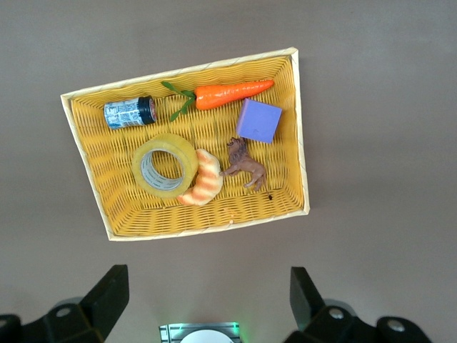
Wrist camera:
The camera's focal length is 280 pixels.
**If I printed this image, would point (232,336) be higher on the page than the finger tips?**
No

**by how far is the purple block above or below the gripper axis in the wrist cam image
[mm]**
Up by 116 mm

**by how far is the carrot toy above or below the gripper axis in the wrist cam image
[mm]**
Up by 153 mm

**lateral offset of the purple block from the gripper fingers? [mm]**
Right by 63 mm

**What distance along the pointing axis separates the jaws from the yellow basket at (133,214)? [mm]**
Approx. 402 mm

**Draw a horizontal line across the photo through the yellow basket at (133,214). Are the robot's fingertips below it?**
Yes

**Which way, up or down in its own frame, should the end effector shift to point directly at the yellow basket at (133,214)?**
Down

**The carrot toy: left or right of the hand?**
Left

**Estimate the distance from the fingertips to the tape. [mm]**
Approx. 376 mm

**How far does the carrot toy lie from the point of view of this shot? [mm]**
Approx. 474 mm

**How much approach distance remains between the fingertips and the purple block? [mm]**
Approx. 312 mm

